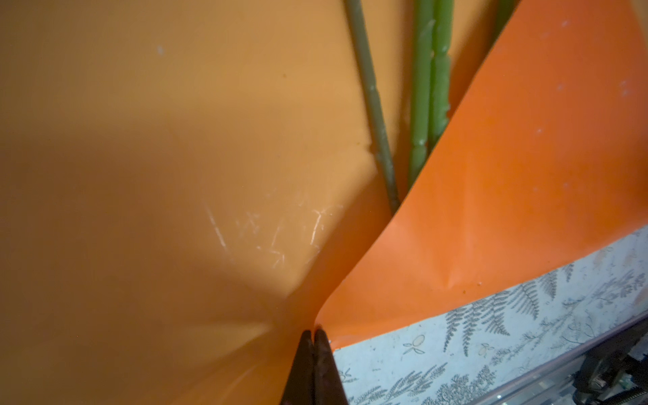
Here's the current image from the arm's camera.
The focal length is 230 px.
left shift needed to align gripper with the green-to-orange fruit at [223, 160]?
I don't see a green-to-orange fruit.
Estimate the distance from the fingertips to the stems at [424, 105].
95 mm
